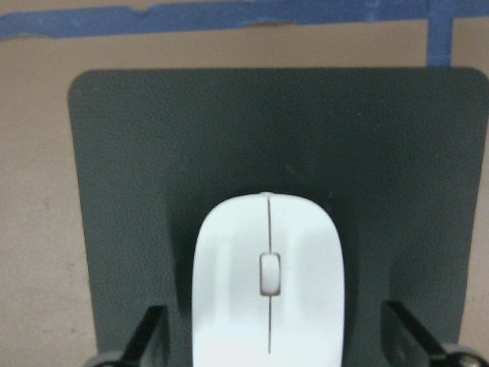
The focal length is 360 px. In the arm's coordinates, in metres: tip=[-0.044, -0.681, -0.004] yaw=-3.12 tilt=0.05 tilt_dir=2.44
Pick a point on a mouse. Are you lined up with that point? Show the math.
Mouse: at (269, 271)
Going straight down, the gripper lands at: (272, 311)
Offset right in the image: about -0.003 m
Offset up in the image: about 0.029 m
Image right, in the arm's axes = (cos(yaw), sin(yaw)) = (cos(-3.12), sin(-3.12)) = (-1.000, -0.022)
Image up, in the arm's axes = (-sin(yaw), cos(yaw)) = (0.022, -1.000)
Move = offset right * image right + offset up * image up = -0.003 * (-1.000, -0.022) + 0.029 * (0.022, -1.000) = (0.004, -0.029) m
Goal = tip + move = (-0.044, -0.681) + (0.004, -0.029) = (-0.040, -0.710) m
Length of the move = sqrt(0.004^2 + (-0.029)^2) = 0.029 m
Lined up (within 0.02 m)? 0.029 >= 0.02, so no
